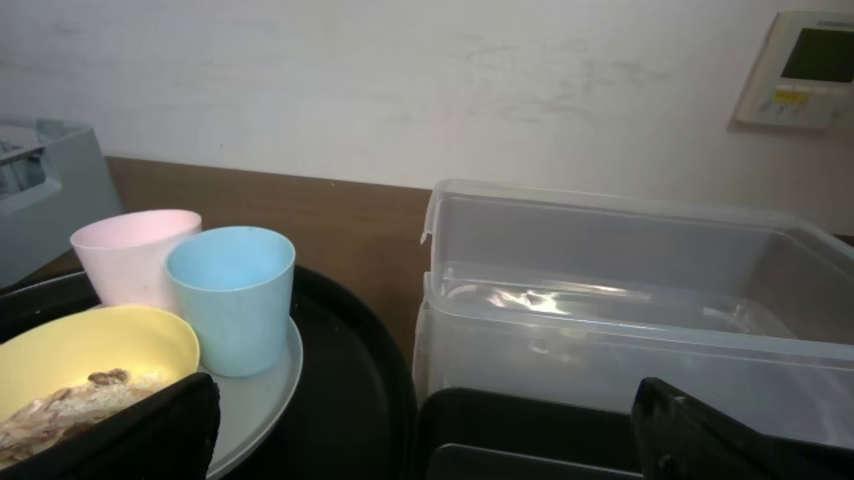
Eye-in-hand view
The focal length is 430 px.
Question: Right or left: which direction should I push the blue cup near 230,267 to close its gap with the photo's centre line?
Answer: Right

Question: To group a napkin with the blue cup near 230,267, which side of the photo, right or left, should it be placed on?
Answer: Left

